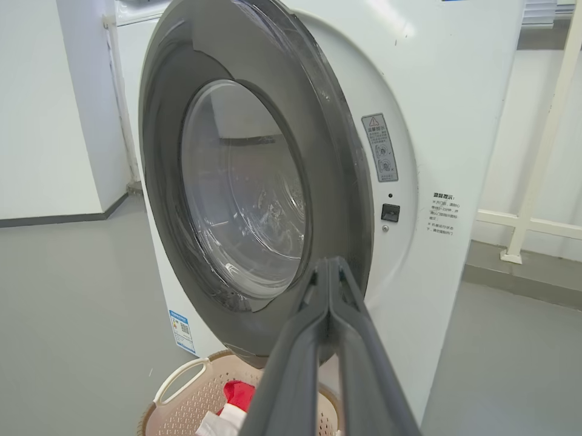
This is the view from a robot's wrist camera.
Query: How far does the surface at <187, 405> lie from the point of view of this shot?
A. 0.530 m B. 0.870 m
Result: A
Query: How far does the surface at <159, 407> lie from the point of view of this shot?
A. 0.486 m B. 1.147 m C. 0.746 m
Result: A
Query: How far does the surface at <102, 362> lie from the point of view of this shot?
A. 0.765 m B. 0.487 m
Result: A
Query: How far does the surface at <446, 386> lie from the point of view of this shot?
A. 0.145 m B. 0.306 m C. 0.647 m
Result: C
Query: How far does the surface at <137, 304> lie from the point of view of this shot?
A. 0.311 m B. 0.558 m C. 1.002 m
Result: C
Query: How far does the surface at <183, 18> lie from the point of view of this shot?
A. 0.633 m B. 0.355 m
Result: B
